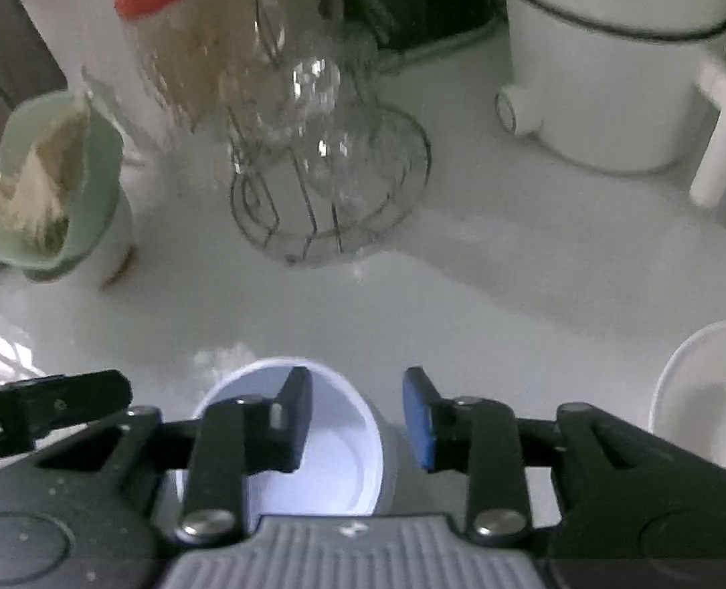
From the camera's viewpoint, the farther of the spot at [87, 438] and the spot at [303, 226] is the spot at [303, 226].
The straight-line distance between the spot at [212, 442] and the spot at [207, 458] is 0.5 cm.
The spot at [202, 199] has a depth from the camera of 41.5 cm.
Taking depth into account, the spot at [303, 226] and the spot at [143, 388] are 17.5 cm apart.
Of the spot at [143, 388] and the spot at [207, 458], the one sitting further away is the spot at [143, 388].
The Euclidean distance from the spot at [152, 59] to the spot at [87, 438] measures 38.6 cm.
Looking at the spot at [152, 59] and the spot at [212, 442], the camera sits closer to the spot at [212, 442].
